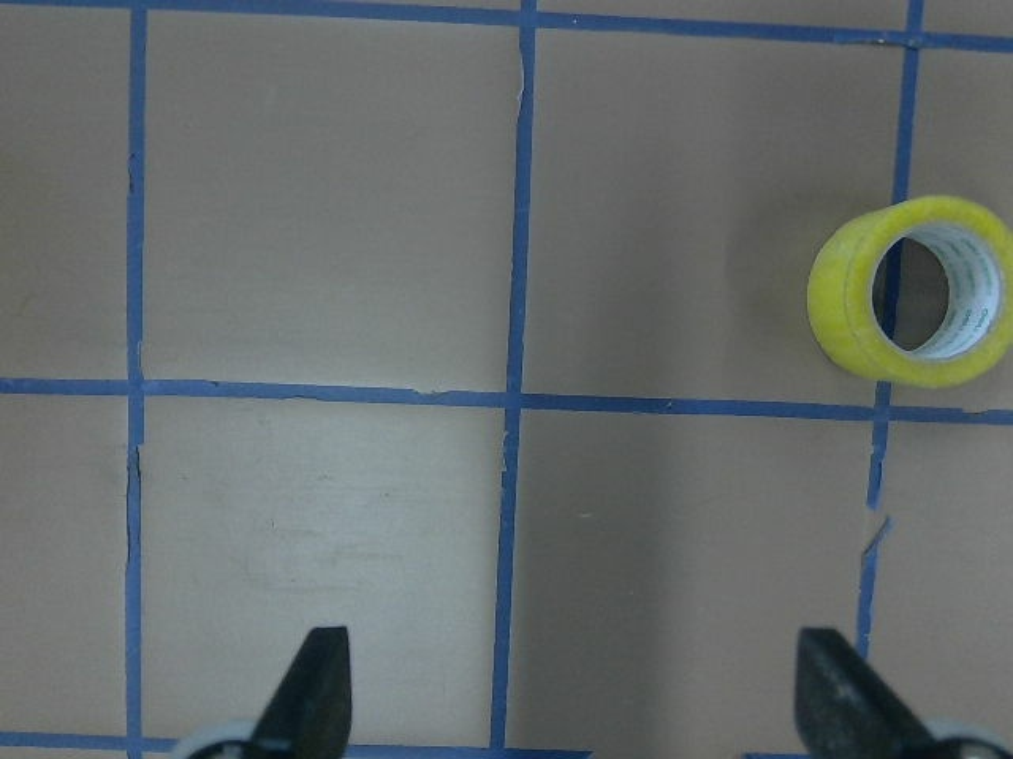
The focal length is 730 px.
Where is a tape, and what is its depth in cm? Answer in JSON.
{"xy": [838, 291], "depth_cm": 43.3}
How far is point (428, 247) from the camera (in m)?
0.466
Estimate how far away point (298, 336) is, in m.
0.468
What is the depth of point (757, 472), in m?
0.483
